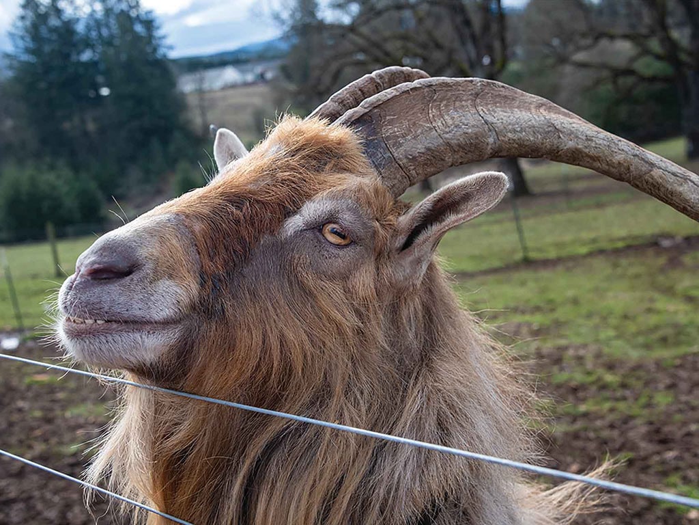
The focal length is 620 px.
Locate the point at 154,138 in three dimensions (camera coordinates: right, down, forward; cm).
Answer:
(-1420, -902, 4481)

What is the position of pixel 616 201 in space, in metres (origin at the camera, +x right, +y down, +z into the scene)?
(8.40, -1.92, 19.33)

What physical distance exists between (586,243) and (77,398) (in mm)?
11185

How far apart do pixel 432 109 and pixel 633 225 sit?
14.1 metres

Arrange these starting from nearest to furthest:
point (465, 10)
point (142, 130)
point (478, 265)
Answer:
point (478, 265), point (465, 10), point (142, 130)

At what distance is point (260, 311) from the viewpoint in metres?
2.30

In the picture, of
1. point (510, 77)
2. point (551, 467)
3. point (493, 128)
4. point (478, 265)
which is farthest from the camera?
point (510, 77)

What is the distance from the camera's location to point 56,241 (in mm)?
21625

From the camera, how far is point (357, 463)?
2.36 m

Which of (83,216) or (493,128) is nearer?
(493,128)

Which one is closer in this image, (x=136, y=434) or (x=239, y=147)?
(x=136, y=434)

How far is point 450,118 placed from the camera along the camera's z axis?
2504 millimetres

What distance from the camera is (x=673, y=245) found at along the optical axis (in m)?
12.5

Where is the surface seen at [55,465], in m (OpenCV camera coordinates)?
(-2.69, 1.85, 5.63)

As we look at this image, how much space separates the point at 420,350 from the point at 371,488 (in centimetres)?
60

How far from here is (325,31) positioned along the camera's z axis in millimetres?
21750

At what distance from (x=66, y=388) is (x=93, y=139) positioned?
43.2m

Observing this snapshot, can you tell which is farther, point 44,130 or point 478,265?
point 44,130

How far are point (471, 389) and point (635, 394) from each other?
441cm

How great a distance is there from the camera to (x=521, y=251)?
1434 cm

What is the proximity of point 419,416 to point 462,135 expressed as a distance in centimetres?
114

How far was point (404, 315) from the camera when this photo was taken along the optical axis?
102 inches

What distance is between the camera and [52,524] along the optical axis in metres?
4.73
